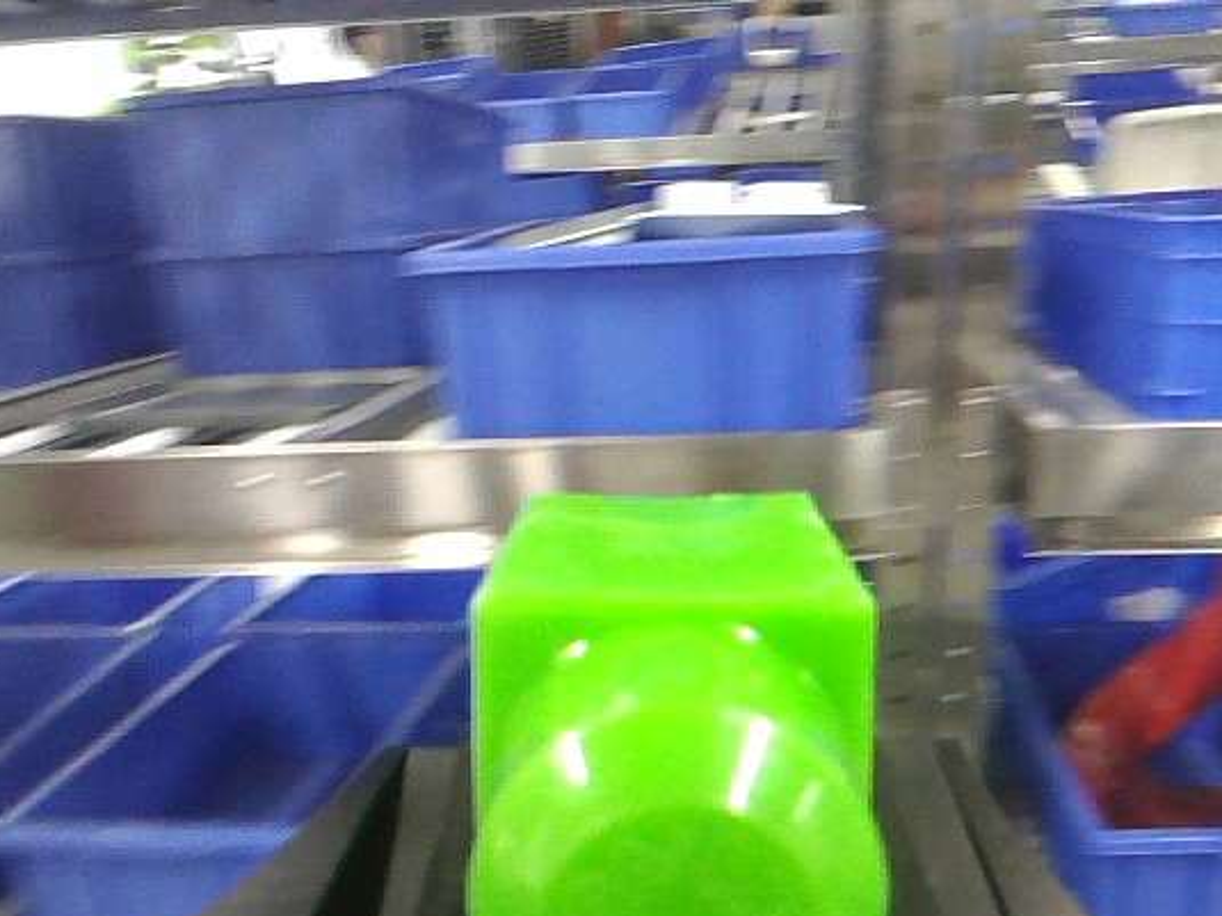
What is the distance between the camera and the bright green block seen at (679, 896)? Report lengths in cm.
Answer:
8.8
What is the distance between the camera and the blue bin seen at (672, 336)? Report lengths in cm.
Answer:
87.1
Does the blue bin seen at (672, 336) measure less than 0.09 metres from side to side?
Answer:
Nope.
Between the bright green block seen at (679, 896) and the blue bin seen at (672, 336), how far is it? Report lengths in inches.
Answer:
31.5
